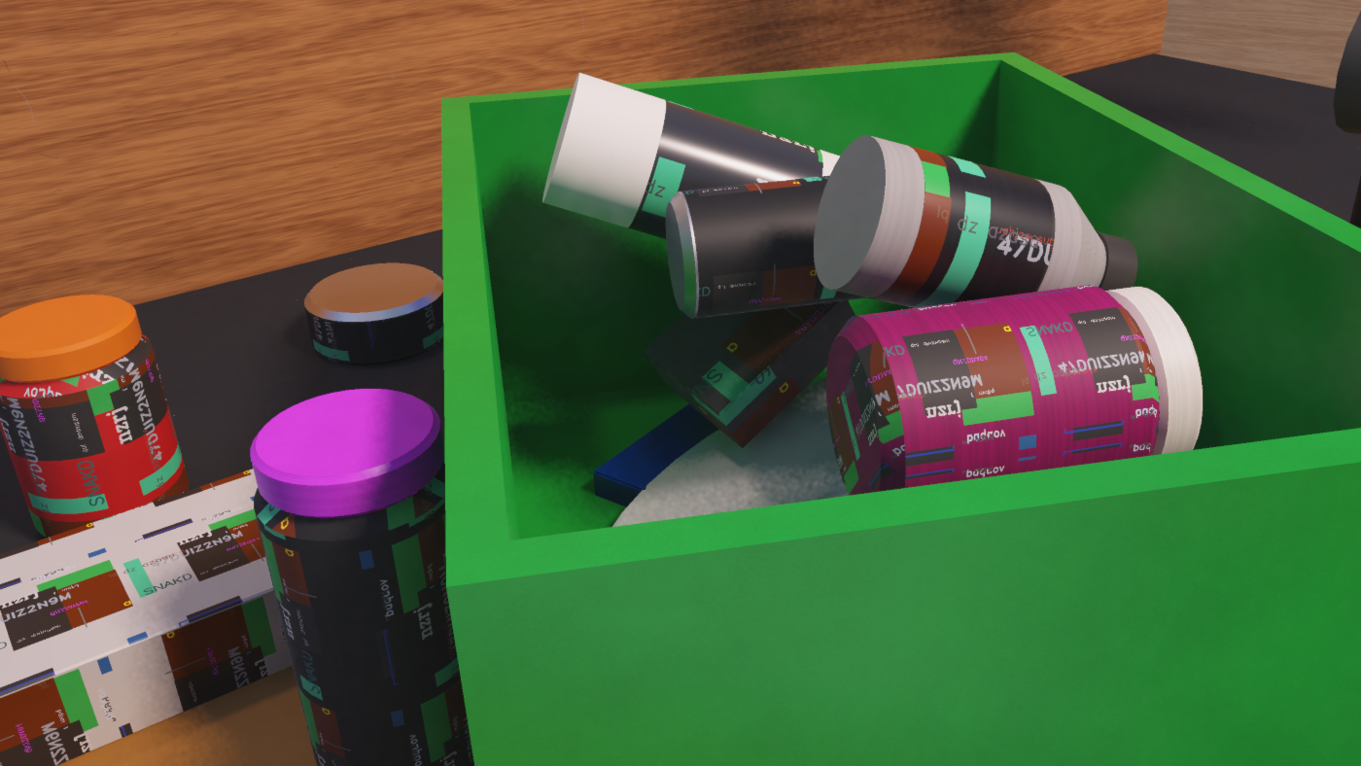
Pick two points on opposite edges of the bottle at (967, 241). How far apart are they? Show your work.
True span ≈ 12.1 cm
Opposite edges: (819, 205), (1133, 283)
Apparent span = sqrt((1133 - 819)^2 + (283 - 205)^2) = 324 px
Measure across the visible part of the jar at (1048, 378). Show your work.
True span ≈ 12.1 cm
Opposite edges: (827, 408), (1197, 359)
Apparent span = sqrt((1197 - 827)^2 + (408 - 359)^2) = 373 px
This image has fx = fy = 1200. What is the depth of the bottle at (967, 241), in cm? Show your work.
Depth = focal length * true span / apparent span = 1200 * 12.1 / 324 = 44.8 cm
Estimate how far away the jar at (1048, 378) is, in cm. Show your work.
Depth = focal length * true span / apparent span = 1200 * 12.1 / 373 = 38.9 cm
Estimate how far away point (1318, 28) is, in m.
3.246
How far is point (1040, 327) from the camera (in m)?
0.383
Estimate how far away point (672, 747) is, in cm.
27.4
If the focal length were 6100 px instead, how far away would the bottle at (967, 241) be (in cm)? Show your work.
Depth = focal length * true span / apparent span = 6100 * 12.1 / 324 = 227.8 cm
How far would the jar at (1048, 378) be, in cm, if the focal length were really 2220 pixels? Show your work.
Depth = focal length * true span / apparent span = 2220 * 12.1 / 373 = 72.0 cm
